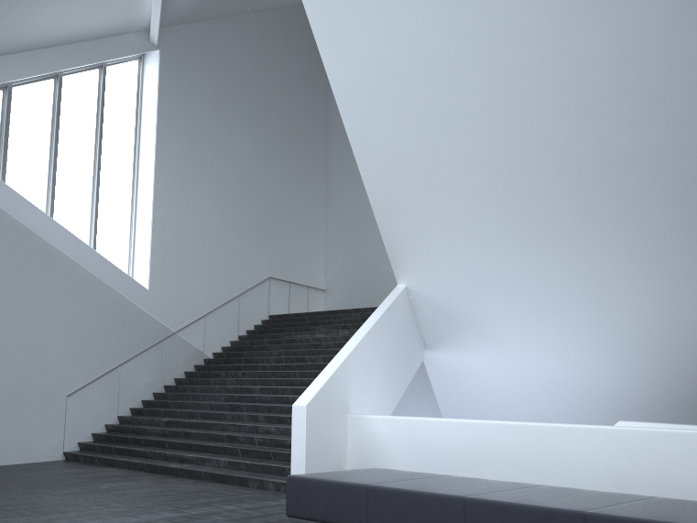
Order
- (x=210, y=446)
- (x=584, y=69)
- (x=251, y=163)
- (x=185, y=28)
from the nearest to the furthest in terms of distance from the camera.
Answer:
(x=584, y=69), (x=210, y=446), (x=185, y=28), (x=251, y=163)

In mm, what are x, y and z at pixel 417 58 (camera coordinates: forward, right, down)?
(12165, 1020, -3028)

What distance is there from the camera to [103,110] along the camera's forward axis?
60.6 ft

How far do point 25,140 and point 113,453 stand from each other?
661cm

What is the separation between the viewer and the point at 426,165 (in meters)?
13.9

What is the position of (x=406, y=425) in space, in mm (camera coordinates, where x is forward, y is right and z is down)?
(12544, 888, 2531)

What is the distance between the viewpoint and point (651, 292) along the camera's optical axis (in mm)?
12813

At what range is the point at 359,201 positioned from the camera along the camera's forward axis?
1017 inches

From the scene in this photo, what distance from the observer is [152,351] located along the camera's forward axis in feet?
61.3

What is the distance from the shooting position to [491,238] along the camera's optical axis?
14.3m

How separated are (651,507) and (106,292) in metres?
13.3

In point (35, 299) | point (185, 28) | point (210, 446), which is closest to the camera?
point (210, 446)

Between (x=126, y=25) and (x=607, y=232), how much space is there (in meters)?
11.6

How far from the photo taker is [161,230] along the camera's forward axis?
1926 cm

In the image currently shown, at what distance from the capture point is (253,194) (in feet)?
75.2

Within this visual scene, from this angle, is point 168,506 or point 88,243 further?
point 88,243

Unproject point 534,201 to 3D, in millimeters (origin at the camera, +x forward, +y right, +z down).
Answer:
(12911, 2927, -952)

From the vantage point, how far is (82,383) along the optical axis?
54.8 ft

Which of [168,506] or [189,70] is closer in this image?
[168,506]

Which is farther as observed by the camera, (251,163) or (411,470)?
(251,163)

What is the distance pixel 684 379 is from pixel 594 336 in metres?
1.61

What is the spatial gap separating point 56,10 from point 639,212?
11041 mm

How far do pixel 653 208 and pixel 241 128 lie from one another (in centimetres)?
1355
